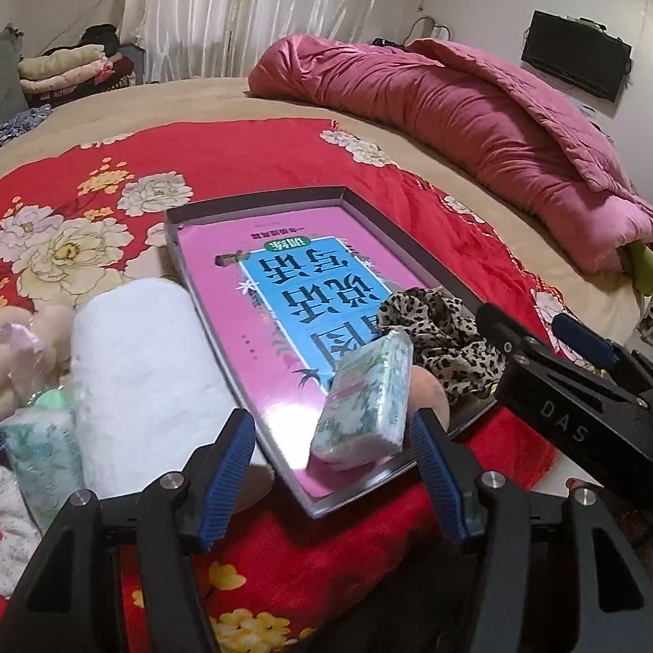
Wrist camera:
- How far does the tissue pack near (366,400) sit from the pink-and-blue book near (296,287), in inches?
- 5.9 inches.
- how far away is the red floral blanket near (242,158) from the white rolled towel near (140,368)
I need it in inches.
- 18.2 inches.
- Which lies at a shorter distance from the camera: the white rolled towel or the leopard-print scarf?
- The white rolled towel.
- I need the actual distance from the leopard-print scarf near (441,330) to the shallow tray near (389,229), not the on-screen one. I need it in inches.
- 6.4 inches.
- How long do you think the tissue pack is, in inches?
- 3.2 inches.
